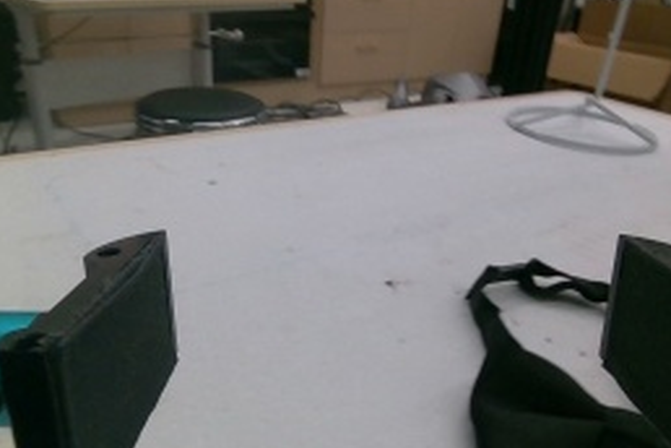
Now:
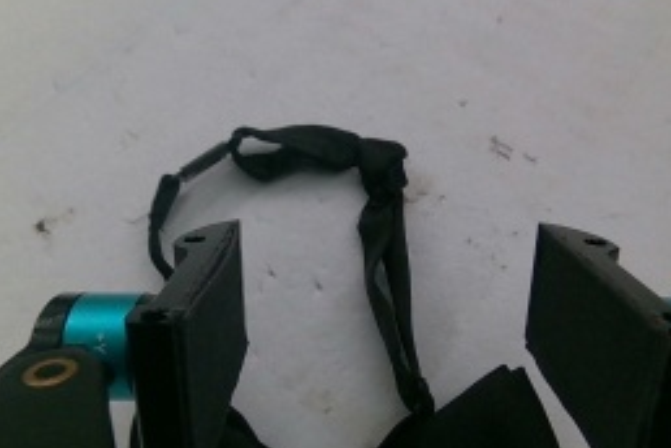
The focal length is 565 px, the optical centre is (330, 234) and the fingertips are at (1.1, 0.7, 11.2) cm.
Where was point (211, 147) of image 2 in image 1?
[509, 269]
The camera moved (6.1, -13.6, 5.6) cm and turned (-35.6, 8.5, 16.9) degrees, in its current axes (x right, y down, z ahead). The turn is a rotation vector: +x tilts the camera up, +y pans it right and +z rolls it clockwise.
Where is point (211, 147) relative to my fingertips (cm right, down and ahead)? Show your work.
Match in image 1: (509, 269)
Lens distortion: small
Without the rotation = (509, 269) rotated by (35.6, -8.5, -16.9) degrees = (389, -163)
Disparity in y = -163 − 147 = -310 px
Pixels from centre = -163 − 234 = -397 px
Depth = (focal length × move down − pixels from centre × move ahead) ÷ disparity = (565 × (-13.6) − (-397) × 5.6) ÷ (-310) = (-7684 − (-2223.2)) ÷ (-310) = -5460.8 ÷ (-310) = 17.6 cm
Right of the camera = (x − centre x) × depth ÷ focal length = (211 − 330) × 17.6 ÷ 565 = -3.7 cm
Down from the camera = (y − centre y) × depth ÷ focal length = (147 − 234) × 17.6 ÷ 565 = -2.7 cm
Offset = (right, down, depth) − fingertips = (-3.7, -2.7, 17.6) − (1.1, 0.7, 11.2) = (-4.8, -3.4, 6.4) cm
Would the fingertips close on that exact spot? no
